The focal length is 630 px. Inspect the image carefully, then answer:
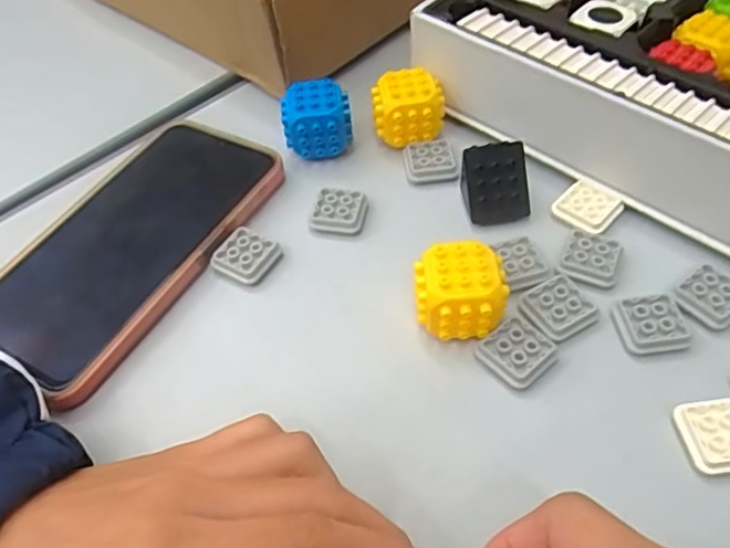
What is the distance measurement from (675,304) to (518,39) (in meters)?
0.155

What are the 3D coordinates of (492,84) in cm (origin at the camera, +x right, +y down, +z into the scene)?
(6.8, -10.1, 33.4)

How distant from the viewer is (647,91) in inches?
11.57

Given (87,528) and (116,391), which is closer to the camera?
(87,528)

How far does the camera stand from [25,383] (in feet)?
0.791

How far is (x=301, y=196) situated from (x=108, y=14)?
10.74 inches

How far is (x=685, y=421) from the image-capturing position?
240mm

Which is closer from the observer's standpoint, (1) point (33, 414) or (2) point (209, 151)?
(1) point (33, 414)

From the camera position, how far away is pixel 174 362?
0.925 feet

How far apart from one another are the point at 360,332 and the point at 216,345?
0.066 m

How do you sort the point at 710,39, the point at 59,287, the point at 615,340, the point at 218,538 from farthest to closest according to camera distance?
1. the point at 710,39
2. the point at 59,287
3. the point at 615,340
4. the point at 218,538

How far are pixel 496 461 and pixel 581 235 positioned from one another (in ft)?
0.390

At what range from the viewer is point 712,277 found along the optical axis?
0.278 metres

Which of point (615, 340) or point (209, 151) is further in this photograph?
point (209, 151)

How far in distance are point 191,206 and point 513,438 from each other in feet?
0.640

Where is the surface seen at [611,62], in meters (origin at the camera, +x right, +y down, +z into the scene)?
(0.121, -0.104, 0.310)

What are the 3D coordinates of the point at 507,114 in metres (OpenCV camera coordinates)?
(0.076, -0.086, 0.337)

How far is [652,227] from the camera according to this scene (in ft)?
0.994

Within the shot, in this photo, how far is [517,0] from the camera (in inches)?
13.94

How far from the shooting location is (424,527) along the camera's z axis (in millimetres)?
229

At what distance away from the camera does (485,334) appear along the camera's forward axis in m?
0.267

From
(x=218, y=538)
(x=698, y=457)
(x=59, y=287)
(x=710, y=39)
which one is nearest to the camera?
(x=218, y=538)

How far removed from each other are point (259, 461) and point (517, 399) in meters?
0.108
